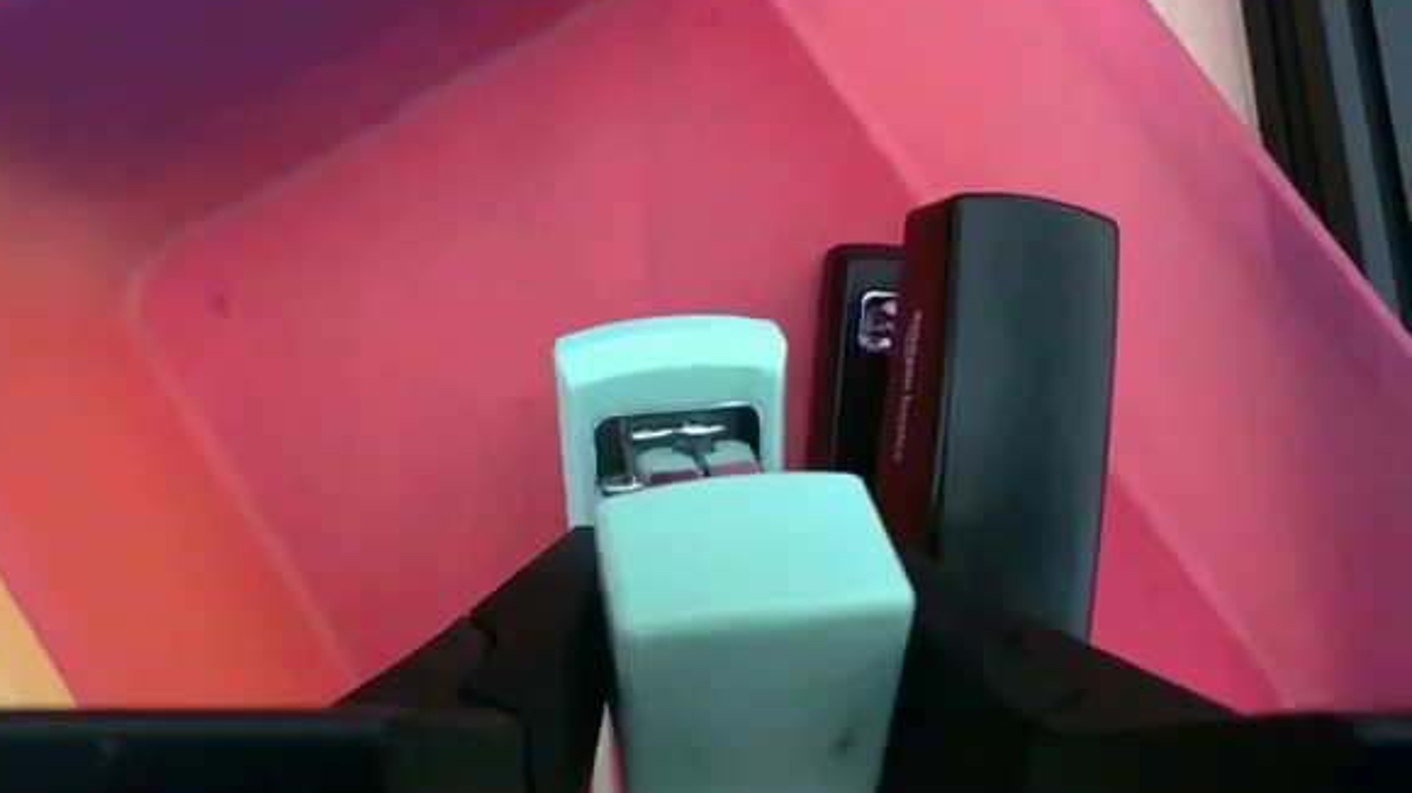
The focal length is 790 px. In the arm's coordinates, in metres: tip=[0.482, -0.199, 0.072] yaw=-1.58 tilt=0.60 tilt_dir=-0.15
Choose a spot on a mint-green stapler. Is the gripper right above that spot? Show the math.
Mint-green stapler: at (692, 541)
Going straight down, the gripper lands at: (713, 546)
Gap right in the picture ≈ -0.008 m
Gap up in the picture ≈ -0.001 m
Picture right, in the arm's axes = (cos(yaw), sin(yaw)) = (cos(-1.58), sin(-1.58)) = (-0.009, -1.000)
Picture up, in the arm's axes = (-sin(yaw), cos(yaw)) = (1.000, -0.009)
Move = gap right · picture right + gap up · picture up = -0.008 · (-0.009, -1.000) + (-0.001) · (1.000, -0.009) = (-0.001, 0.008) m
New position = tip + move = (0.482, -0.199) + (-0.001, 0.008) = (0.481, -0.191) m
Distance to move = √((-0.001)² + 0.008²) = 0.008 m
Lined up (within 0.02 m)? 0.008 < 0.02, so yes
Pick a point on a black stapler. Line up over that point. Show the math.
Black stapler: at (999, 368)
Going straight down, the gripper lands at: (713, 546)
Gap right in the picture ≈ 0.048 m
Gap up in the picture ≈ 0.029 m
Picture right, in the arm's axes = (cos(yaw), sin(yaw)) = (cos(-1.58), sin(-1.58)) = (-0.009, -1.000)
Picture up, in the arm's axes = (-sin(yaw), cos(yaw)) = (1.000, -0.009)
Move = gap right · picture right + gap up · picture up = 0.048 · (-0.009, -1.000) + 0.029 · (1.000, -0.009) = (0.029, -0.048) m
New position = tip + move = (0.482, -0.199) + (0.029, -0.048) = (0.511, -0.247) m
Distance to move = √(0.029² + (-0.048)²) = 0.056 m
Lined up before moving (within 0.02 m)? 0.056 ≥ 0.02, so no
